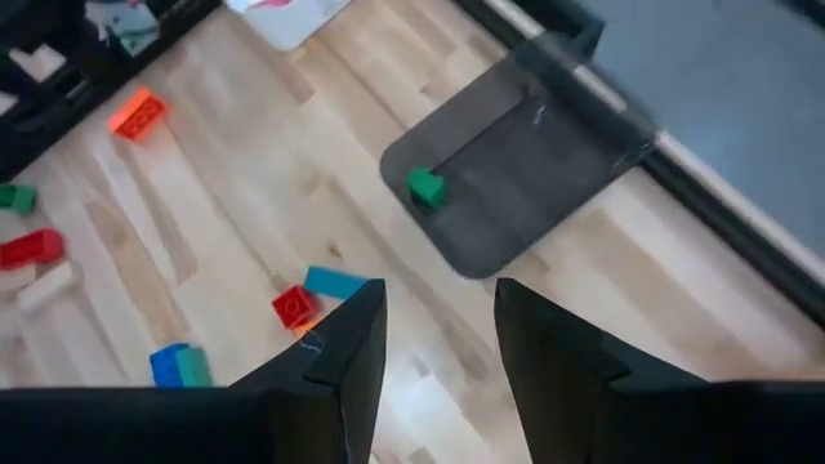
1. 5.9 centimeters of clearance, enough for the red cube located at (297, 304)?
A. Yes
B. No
A
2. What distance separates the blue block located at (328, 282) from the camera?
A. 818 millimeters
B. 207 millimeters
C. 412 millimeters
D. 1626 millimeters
C
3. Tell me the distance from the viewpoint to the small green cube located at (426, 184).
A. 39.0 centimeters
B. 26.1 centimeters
A
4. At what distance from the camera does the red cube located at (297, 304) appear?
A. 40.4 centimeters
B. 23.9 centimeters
A
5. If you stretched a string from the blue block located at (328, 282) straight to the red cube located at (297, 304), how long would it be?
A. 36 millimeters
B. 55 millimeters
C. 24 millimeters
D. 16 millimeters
A
